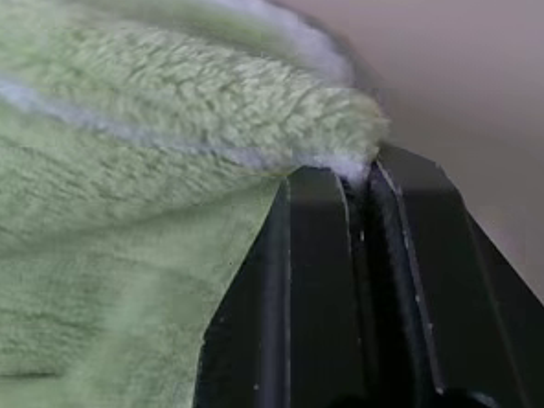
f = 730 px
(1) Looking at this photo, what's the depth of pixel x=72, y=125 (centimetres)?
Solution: 10.4 centimetres
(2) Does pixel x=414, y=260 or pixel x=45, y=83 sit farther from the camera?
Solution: pixel x=45, y=83
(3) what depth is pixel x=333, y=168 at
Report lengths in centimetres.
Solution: 8.4 centimetres
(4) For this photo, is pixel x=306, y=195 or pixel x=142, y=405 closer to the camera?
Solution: pixel x=306, y=195
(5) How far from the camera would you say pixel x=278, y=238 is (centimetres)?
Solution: 7.4 centimetres
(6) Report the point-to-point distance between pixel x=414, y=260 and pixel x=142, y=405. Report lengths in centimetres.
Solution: 5.1 centimetres
